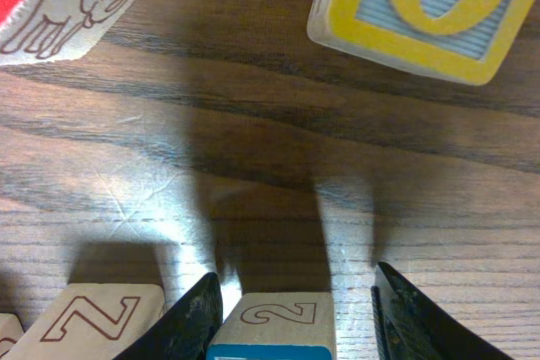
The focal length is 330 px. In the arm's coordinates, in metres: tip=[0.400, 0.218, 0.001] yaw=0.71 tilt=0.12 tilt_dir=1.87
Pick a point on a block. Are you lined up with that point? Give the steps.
Block: at (277, 326)
Spot straight below the gripper: (288, 297)
Offset right in the image ~ -0.003 m
Offset up in the image ~ 0.003 m
Image right, in the arm's axes = (cos(yaw), sin(yaw)) = (cos(0.71), sin(0.71)) = (0.758, 0.652)
Image up, in the arm's axes = (-sin(yaw), cos(yaw)) = (-0.652, 0.758)
Move = offset right * image right + offset up * image up = -0.003 * (0.758, 0.652) + 0.003 * (-0.652, 0.758) = (-0.004, 0.000) m
Target = tip + move = (0.400, 0.218) + (-0.004, 0.000) = (0.396, 0.218) m
Length of the move = sqrt((-0.004)**2 + 0.000**2) = 0.004 m
Lined up (within 0.02 m)? 0.004 < 0.02, so yes
